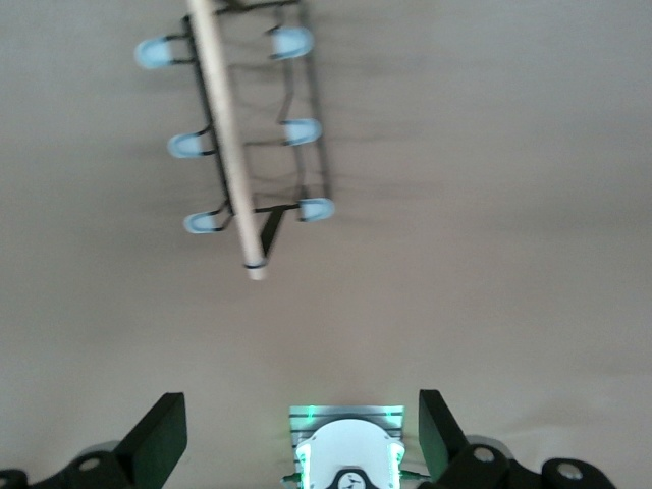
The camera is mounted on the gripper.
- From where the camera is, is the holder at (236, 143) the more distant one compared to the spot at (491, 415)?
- No
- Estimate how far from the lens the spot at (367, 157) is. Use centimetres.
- Approximately 48.7 cm
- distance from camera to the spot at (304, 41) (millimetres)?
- Approximately 307 mm
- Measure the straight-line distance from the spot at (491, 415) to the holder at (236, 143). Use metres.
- Approximately 0.625 m
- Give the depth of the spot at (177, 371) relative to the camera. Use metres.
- Approximately 0.637 m
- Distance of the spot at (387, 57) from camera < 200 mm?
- No
